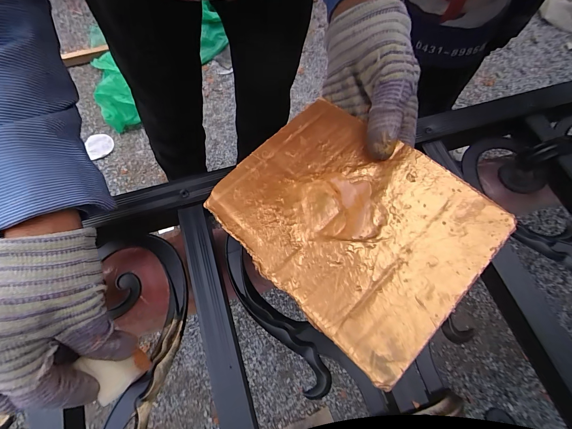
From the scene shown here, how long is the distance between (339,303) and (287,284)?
0.034m

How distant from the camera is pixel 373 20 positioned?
201 mm

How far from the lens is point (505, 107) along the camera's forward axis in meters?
0.349

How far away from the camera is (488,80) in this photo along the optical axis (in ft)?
4.116

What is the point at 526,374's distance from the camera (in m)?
0.789

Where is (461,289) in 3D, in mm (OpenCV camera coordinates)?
(108, 46, 171)

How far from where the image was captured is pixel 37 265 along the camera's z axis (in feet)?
0.538

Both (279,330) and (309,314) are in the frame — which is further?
(279,330)

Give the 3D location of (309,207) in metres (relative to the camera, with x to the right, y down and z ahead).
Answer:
(0.017, -0.005, 0.199)

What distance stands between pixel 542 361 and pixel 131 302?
1.202ft

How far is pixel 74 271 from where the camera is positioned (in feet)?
0.578

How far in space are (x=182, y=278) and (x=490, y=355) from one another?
3.178 feet

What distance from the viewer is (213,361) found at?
23.4 cm

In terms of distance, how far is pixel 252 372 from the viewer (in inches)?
30.38

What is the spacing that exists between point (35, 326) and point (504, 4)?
755 millimetres

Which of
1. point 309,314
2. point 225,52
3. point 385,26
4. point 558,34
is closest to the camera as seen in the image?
point 309,314

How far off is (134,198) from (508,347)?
1.060m

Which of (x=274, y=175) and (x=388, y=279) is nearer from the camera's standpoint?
(x=388, y=279)

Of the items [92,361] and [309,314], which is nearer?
[309,314]

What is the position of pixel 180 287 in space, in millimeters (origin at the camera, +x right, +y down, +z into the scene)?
(-98, 67, 259)

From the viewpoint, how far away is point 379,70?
197mm

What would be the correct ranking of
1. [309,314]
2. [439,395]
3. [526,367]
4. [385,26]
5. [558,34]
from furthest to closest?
[558,34] → [526,367] → [439,395] → [385,26] → [309,314]

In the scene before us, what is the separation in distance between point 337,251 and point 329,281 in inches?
0.81
